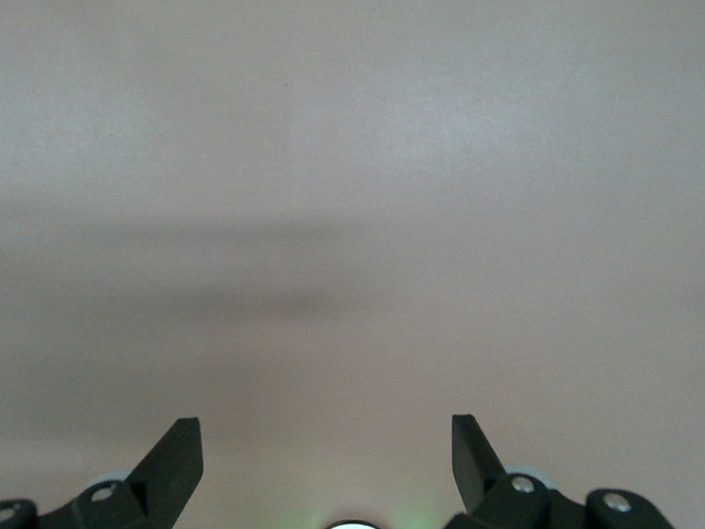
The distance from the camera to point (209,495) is 0.707 m.
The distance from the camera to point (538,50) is 0.528 m.
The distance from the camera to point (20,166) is 0.594 m.
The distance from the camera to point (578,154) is 0.555 m.
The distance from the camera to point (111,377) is 0.664 m.
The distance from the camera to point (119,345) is 0.651 m.
